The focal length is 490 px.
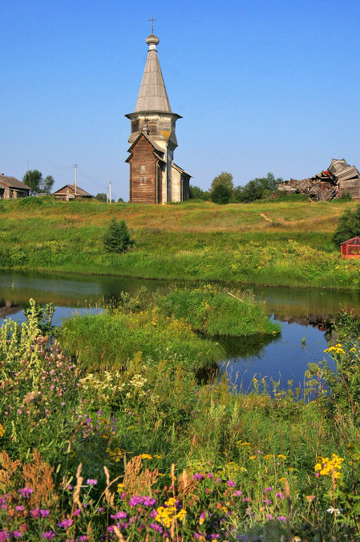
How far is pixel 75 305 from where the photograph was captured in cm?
1911

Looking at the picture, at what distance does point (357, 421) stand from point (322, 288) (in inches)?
815

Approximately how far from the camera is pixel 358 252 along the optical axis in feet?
98.3

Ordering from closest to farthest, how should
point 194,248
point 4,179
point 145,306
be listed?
point 145,306 → point 194,248 → point 4,179

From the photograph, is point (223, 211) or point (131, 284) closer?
point (131, 284)

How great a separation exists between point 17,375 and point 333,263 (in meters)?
26.0

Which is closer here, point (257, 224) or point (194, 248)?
point (194, 248)

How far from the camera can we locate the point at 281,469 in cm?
438

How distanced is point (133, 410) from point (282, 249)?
1036 inches

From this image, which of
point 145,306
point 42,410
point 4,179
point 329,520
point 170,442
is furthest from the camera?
point 4,179

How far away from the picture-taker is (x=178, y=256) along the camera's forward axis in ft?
101

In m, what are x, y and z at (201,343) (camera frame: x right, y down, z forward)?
(0.56, 1.87, 12.65)

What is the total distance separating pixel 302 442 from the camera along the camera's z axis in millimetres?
5617

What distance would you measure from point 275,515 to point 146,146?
49.9 meters

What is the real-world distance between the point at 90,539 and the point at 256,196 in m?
69.7

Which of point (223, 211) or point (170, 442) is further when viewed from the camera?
point (223, 211)

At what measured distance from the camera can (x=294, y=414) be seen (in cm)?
745

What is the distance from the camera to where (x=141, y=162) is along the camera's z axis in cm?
5109

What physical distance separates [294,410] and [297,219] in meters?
35.7

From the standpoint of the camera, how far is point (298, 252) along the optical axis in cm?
3073

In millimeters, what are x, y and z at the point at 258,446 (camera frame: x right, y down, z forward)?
(854, 1913, 5312)

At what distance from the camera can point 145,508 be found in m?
2.81

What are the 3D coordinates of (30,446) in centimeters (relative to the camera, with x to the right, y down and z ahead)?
(-104, 122, 343)
